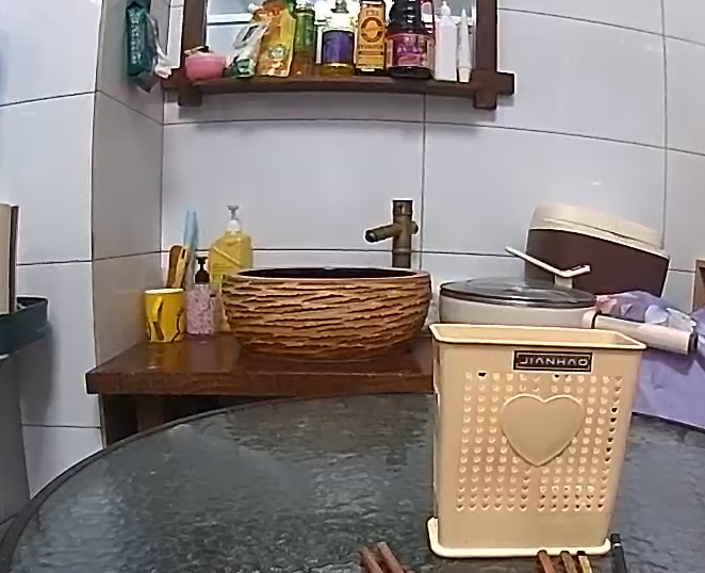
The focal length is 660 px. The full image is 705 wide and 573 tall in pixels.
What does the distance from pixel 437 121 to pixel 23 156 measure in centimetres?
87.8

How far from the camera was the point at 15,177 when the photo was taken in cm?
106.2

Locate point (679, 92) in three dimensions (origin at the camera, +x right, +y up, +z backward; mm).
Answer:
(802, 519, -1445)

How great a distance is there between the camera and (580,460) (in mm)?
414

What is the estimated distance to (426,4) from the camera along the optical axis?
133.9 cm

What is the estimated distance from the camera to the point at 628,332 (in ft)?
3.271

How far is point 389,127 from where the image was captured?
1.459m

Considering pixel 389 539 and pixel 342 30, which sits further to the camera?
pixel 342 30

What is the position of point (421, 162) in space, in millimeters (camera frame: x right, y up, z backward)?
(153, 284, -1465)

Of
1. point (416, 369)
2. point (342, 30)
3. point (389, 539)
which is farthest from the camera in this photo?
point (342, 30)

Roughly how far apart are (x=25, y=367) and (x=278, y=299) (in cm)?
49.4

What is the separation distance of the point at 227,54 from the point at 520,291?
2.858 feet

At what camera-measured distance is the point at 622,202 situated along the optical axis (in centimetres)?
146.9

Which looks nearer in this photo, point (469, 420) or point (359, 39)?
point (469, 420)

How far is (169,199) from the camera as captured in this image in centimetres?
147.1

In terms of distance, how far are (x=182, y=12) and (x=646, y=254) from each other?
3.795ft

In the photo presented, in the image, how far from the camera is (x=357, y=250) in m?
1.479

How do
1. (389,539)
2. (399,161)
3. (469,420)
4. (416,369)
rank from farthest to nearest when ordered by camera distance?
1. (399,161)
2. (416,369)
3. (389,539)
4. (469,420)

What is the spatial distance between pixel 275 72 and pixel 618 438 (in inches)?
45.58

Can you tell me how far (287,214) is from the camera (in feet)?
4.836

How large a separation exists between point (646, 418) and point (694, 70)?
1.094 metres

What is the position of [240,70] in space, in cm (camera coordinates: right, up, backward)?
(-24.1, 47.5, -135.8)

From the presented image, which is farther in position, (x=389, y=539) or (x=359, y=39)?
(x=359, y=39)
